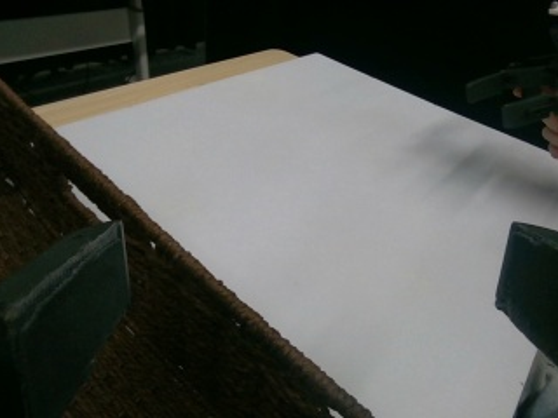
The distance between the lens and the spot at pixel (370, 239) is 37 centimeters.
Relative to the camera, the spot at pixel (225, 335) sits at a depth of 16 centimeters.
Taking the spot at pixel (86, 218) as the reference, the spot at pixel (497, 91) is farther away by 20 centimeters.
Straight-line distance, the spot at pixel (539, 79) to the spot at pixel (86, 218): 46 centimeters.
